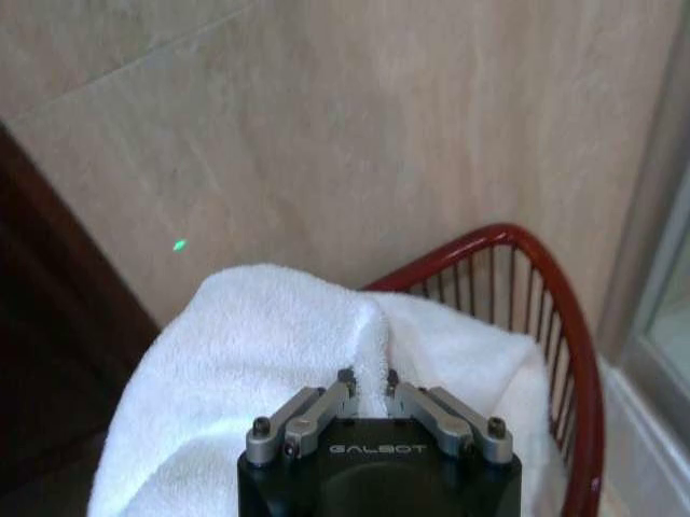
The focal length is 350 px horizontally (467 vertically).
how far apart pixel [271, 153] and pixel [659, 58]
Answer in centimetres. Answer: 35.9
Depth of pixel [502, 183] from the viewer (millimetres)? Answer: 351
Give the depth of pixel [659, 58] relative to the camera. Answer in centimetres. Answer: 32.0
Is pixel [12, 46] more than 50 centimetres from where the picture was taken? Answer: No.
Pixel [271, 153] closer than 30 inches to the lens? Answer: Yes.
